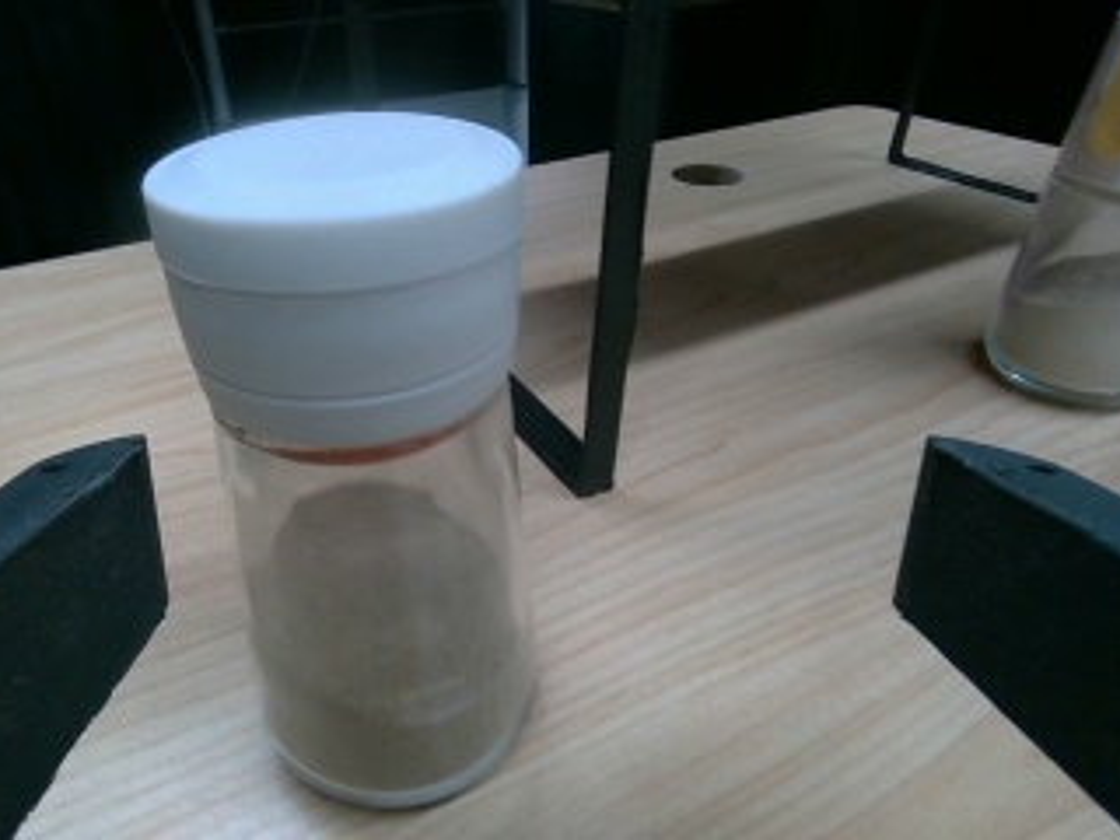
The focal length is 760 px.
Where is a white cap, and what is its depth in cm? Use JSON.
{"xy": [334, 218], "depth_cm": 8.4}
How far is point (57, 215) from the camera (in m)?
1.742
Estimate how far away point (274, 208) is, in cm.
8.5
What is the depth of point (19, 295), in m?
0.344
